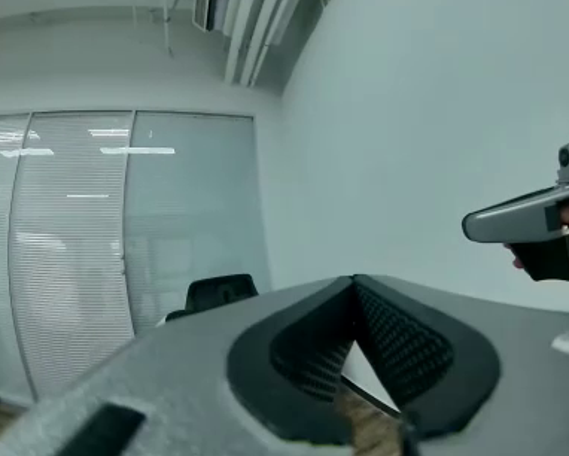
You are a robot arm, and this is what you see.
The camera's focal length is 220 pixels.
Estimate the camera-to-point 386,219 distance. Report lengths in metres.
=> The distance from the camera to point 386,219 is 0.95 m.
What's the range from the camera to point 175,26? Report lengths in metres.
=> The distance between the lens and point 175,26 is 2.02 m.
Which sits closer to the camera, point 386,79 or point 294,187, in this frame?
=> Out of point 386,79 and point 294,187, closest to the camera is point 386,79.
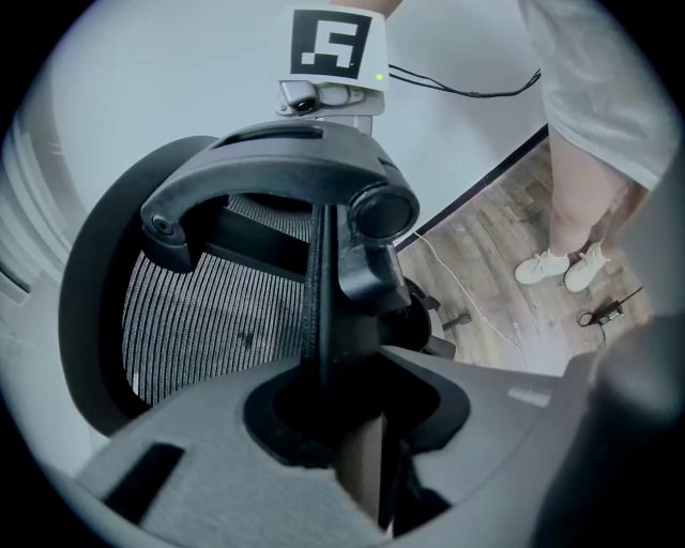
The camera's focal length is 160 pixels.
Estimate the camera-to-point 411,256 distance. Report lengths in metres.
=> The distance from the camera to point 411,256 is 1.23 m.
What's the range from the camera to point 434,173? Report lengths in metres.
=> The distance between the lens and point 434,173 is 0.76 m.
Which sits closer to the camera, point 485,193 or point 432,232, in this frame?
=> Out of point 485,193 and point 432,232, closest to the camera is point 485,193.
